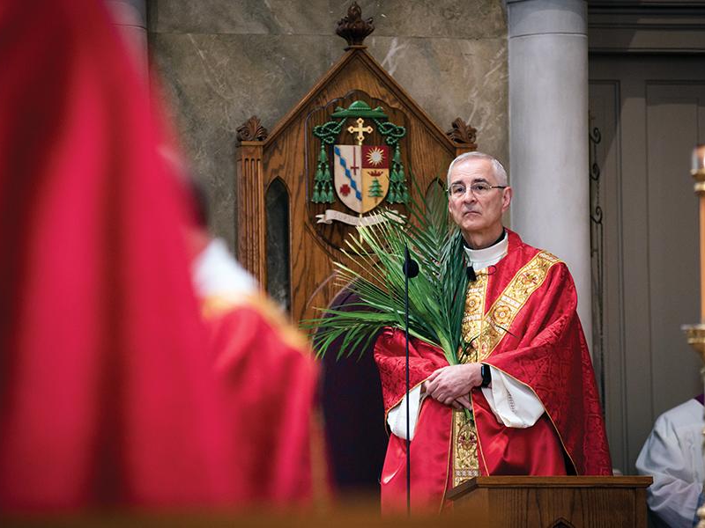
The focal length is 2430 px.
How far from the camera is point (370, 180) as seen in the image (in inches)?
510

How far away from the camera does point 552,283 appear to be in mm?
10568

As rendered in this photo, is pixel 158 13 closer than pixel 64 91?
No

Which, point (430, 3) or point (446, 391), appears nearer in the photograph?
point (446, 391)

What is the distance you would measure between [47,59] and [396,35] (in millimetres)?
12038

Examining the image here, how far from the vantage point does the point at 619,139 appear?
575 inches

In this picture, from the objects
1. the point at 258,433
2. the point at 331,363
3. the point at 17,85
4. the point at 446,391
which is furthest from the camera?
the point at 331,363

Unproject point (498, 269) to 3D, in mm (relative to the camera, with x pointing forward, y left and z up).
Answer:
(10778, -647, -25)

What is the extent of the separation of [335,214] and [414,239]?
7.15 feet

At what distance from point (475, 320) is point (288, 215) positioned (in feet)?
8.65

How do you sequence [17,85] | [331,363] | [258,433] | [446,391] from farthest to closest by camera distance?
[331,363]
[446,391]
[258,433]
[17,85]

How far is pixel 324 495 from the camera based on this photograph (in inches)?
90.3

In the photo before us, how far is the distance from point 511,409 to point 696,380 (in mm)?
4861

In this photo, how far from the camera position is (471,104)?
13735mm

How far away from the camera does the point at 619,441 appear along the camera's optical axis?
46.8ft

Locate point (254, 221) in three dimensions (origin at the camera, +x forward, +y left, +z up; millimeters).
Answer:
(12771, 516, 224)

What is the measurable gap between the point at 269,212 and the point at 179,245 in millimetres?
11334

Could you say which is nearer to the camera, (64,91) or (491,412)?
(64,91)

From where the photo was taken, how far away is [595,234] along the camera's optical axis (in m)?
14.5

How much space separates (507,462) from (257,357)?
7.77 meters

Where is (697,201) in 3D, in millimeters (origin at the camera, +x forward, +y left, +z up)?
(14689, -2087, 381)

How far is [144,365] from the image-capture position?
1.63 m

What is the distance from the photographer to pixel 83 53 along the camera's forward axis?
1682 millimetres
